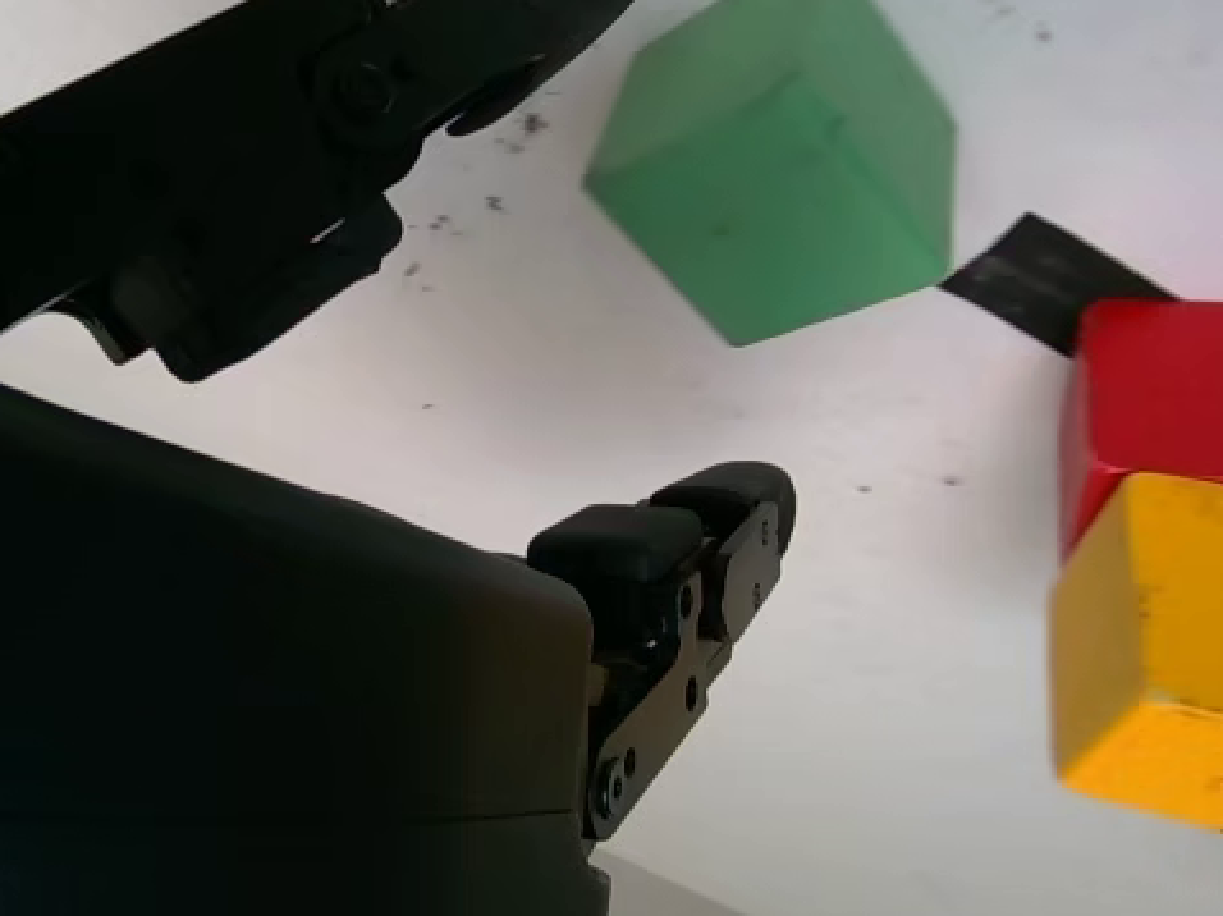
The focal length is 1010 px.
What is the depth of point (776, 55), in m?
0.164
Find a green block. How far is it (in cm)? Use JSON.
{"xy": [776, 152], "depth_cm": 16.3}
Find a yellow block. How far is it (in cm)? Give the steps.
Pixel: (1180, 587)
Opposite edges: (1176, 479), (1176, 817)
Span in pixels = 817 - 479 = 338 px
Real span: about 6.4 cm
Depth = focal length * real span / span in pixels = 1010 * 6.4 / 338 = 19.1 cm
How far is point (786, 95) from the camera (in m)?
0.157
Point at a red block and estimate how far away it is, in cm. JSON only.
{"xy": [1185, 390], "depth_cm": 20.3}
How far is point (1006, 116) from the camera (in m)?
0.199
